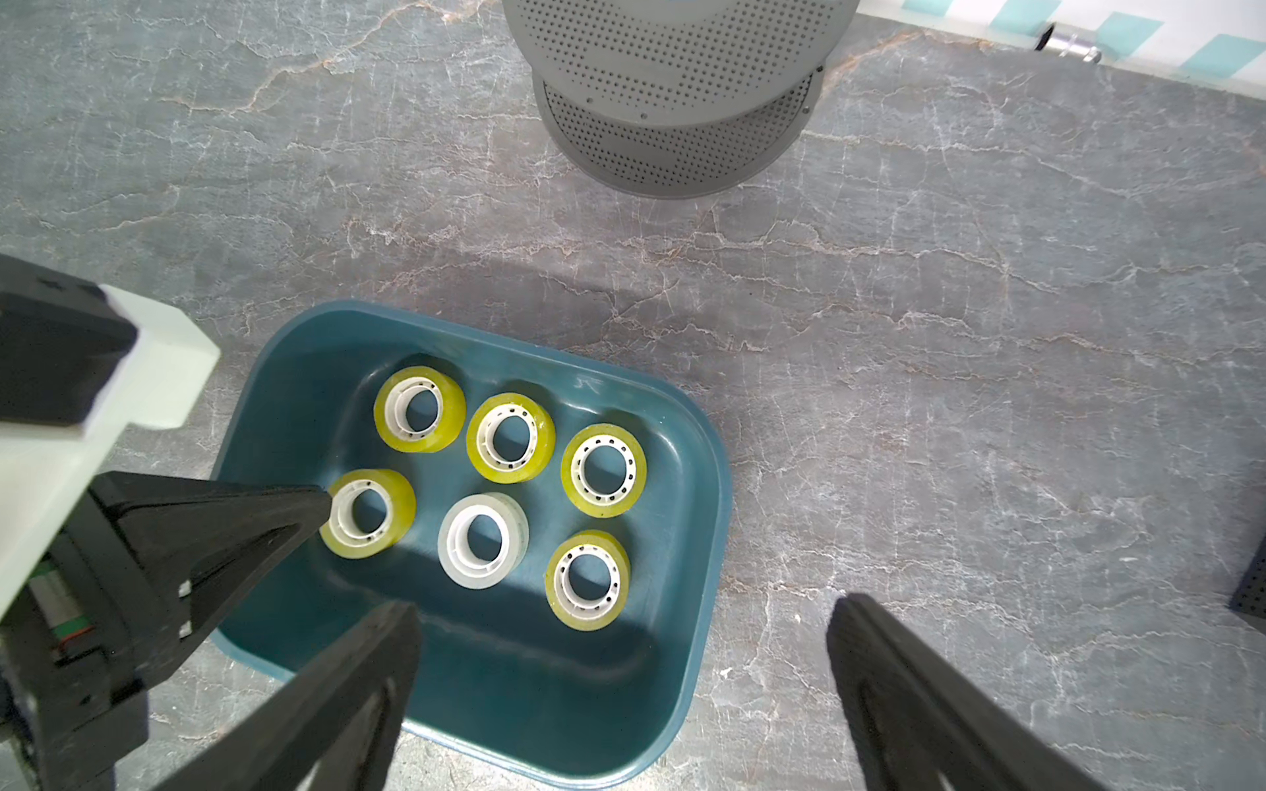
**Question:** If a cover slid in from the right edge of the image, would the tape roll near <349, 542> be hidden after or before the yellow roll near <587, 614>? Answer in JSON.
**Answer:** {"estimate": "after"}

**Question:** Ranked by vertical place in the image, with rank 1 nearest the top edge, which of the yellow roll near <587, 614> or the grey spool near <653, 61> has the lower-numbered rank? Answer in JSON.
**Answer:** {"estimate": "the grey spool"}

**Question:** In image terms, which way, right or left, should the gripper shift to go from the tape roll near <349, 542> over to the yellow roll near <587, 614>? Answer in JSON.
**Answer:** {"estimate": "right"}

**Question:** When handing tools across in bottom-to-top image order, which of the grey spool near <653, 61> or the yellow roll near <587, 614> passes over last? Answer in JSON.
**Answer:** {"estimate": "the grey spool"}

